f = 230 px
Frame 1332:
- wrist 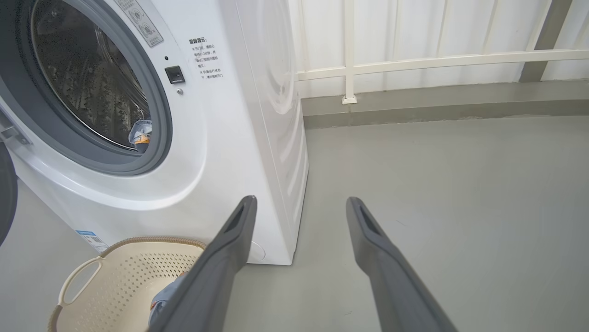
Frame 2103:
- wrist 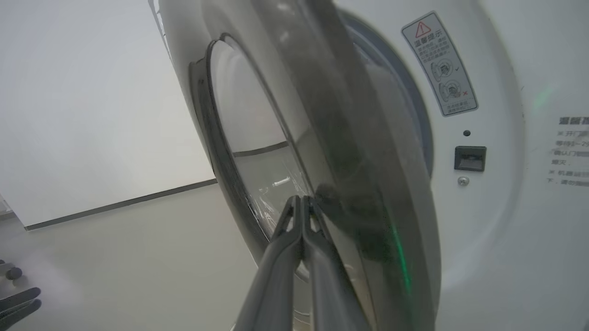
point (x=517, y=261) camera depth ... 16.8 centimetres
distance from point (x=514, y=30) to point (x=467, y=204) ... 13.1 centimetres
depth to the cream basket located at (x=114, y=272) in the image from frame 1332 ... 49.8 centimetres
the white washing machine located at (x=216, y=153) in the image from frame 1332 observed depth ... 34.6 centimetres
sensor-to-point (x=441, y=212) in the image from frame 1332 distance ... 59.0 centimetres
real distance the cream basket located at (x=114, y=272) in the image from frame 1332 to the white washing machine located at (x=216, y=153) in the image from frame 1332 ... 42.1 centimetres
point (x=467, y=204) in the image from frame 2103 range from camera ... 18.9 centimetres
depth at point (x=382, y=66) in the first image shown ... 101.2 centimetres
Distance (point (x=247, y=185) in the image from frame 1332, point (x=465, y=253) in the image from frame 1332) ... 49.8 centimetres
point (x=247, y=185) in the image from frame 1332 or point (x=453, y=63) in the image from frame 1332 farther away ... Point (x=453, y=63) in the image from frame 1332
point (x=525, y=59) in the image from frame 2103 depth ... 12.4 centimetres
